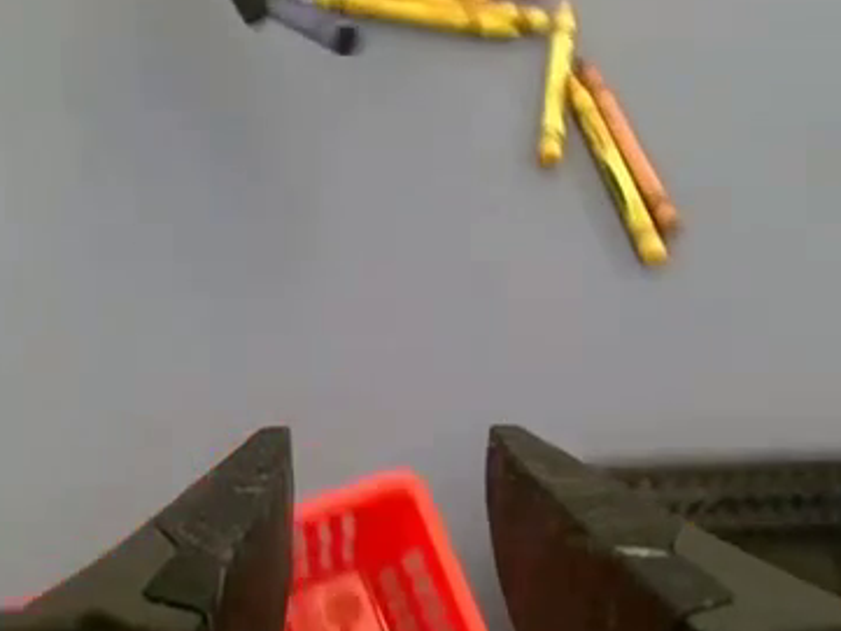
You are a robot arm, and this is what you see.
Is the yellow crayon at pixel 644,238 at a distance of less than 5 inches from the tips of the gripper fingers?
(A) Yes
(B) No
B
